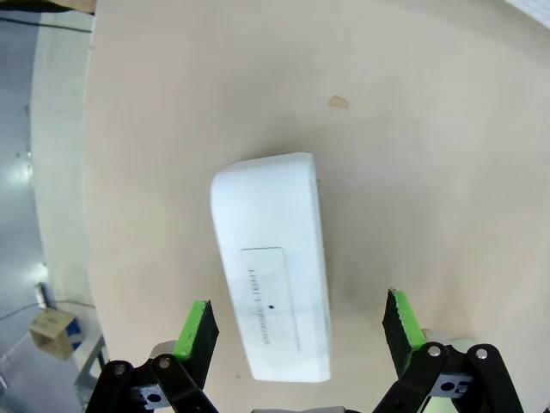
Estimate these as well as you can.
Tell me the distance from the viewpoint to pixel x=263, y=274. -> ~146 mm
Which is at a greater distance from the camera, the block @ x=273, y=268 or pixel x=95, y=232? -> pixel x=95, y=232
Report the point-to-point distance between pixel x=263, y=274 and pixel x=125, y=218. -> ~138 mm
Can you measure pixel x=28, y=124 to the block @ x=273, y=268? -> ~1602 mm
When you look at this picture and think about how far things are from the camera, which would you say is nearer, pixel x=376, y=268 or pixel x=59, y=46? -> pixel x=376, y=268
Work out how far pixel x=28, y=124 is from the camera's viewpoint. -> ~1124 mm
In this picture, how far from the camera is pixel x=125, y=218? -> ~224 mm
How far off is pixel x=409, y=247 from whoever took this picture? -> ~209 mm
